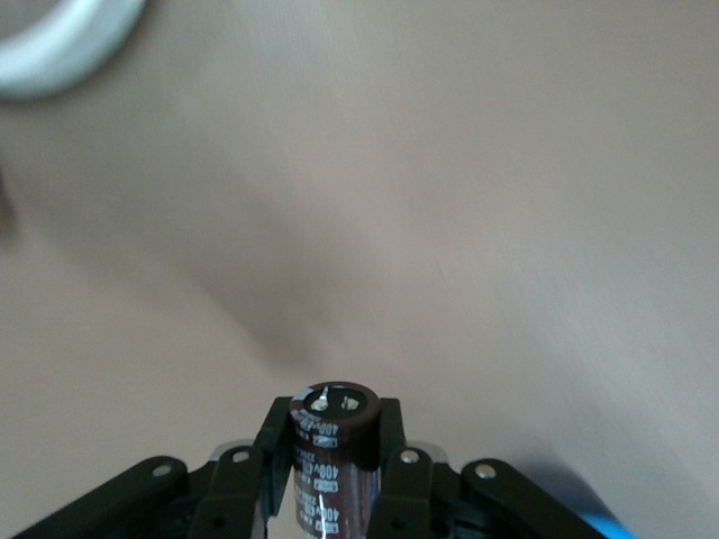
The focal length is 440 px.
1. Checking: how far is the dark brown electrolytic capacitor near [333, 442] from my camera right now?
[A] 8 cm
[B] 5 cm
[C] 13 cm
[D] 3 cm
C
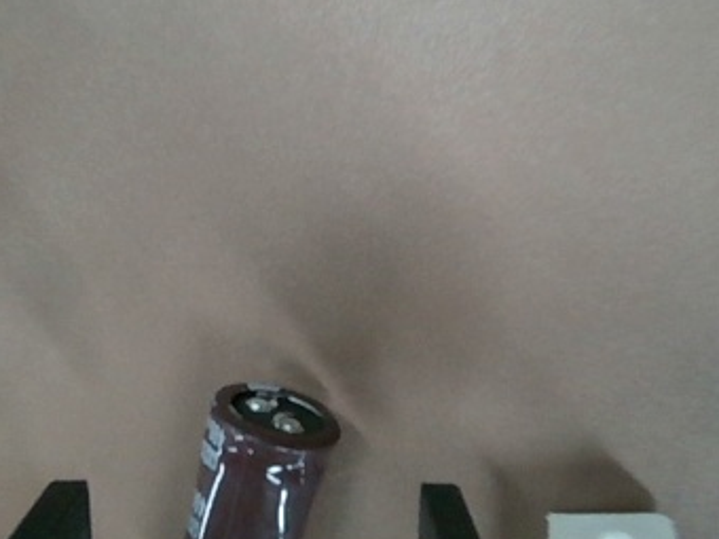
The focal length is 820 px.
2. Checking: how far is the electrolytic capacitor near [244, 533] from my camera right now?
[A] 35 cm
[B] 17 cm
B
